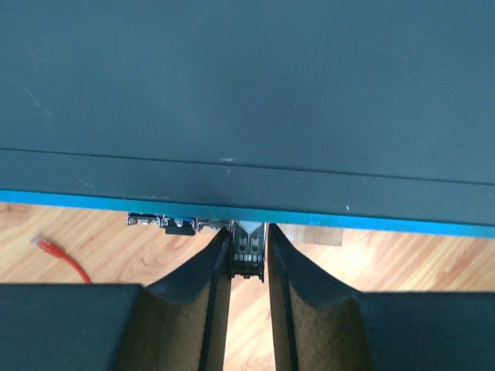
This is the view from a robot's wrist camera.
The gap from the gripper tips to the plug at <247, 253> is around 2.6 centimeters.
